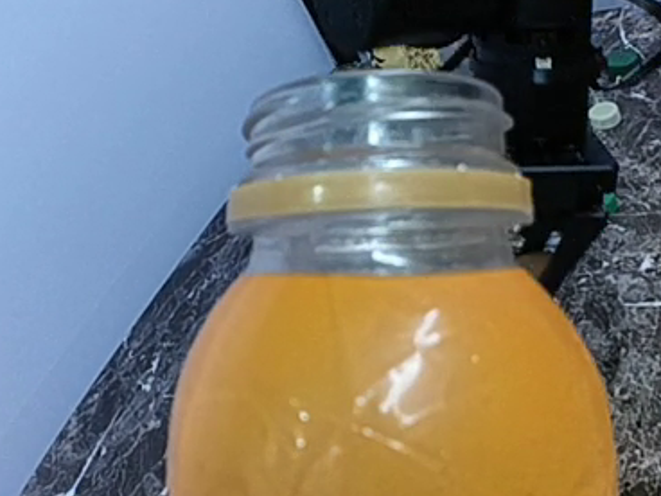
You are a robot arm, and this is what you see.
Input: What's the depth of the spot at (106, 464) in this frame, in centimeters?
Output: approximately 52.6 cm
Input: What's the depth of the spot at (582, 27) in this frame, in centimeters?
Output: approximately 24.0 cm
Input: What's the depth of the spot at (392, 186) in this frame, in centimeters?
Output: approximately 6.2 cm
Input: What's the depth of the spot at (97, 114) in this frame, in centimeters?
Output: approximately 68.7 cm
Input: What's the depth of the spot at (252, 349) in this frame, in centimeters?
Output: approximately 6.2 cm
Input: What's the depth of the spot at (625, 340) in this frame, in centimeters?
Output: approximately 35.8 cm
